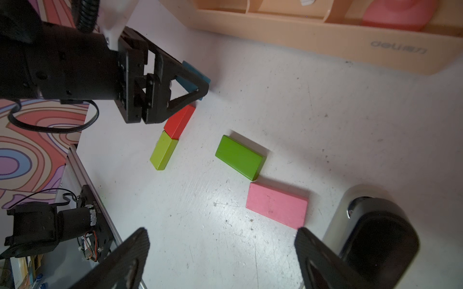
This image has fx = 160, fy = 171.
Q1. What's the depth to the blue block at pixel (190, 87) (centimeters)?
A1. 21.4 centimeters

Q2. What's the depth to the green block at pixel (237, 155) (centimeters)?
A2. 20.0 centimeters

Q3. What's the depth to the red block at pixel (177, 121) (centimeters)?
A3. 26.3 centimeters

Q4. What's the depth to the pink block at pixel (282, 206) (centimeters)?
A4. 16.7 centimeters

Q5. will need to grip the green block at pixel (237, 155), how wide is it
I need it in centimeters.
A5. 2.9 centimeters

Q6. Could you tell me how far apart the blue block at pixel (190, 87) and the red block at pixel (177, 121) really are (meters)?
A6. 0.069 meters

